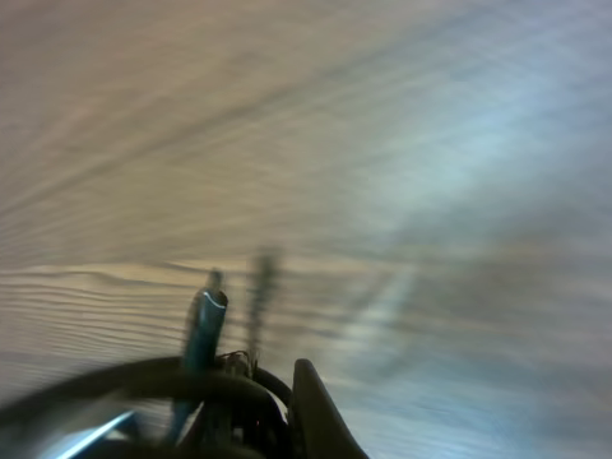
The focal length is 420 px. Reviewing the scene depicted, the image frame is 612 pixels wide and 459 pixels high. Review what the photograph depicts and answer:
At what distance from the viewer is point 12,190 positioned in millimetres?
331

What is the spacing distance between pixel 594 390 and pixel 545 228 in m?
0.072

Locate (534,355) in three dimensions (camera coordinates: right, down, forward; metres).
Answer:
(0.103, 0.057, 0.191)

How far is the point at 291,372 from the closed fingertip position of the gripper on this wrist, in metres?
0.151

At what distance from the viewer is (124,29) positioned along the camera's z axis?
0.277 m

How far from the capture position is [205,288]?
10.13 inches

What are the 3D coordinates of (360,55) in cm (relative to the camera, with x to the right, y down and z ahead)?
(2.8, -9.0, 21.6)

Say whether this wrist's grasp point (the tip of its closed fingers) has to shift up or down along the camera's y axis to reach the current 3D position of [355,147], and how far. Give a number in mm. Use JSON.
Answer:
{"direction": "up", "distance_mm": 77}

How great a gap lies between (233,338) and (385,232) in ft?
0.372

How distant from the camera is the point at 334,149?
0.732 ft

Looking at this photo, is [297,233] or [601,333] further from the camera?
[297,233]

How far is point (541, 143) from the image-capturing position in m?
0.187

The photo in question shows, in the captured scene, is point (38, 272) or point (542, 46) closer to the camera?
point (542, 46)

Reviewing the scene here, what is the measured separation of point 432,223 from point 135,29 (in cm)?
23.2

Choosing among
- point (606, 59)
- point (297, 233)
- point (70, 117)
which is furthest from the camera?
point (70, 117)

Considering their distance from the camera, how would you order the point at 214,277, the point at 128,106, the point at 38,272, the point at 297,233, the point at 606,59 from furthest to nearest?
the point at 38,272 → the point at 128,106 → the point at 214,277 → the point at 297,233 → the point at 606,59

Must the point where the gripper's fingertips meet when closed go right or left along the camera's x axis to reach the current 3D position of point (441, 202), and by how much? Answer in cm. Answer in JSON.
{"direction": "right", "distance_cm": 7.1}

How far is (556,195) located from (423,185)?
56 millimetres

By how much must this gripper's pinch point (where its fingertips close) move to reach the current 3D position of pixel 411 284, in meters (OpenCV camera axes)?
(0.058, -0.007, 0.116)

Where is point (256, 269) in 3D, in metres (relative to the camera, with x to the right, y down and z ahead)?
(-0.029, 0.024, 0.244)

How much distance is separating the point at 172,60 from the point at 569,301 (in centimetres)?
25.7

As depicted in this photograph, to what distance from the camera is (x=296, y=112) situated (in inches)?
9.08

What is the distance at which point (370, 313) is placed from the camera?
0.219 m

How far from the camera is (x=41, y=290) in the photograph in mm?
321

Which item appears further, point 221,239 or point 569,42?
point 221,239

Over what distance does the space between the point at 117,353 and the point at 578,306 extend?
11.04 inches

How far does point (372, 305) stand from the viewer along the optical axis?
0.717 ft
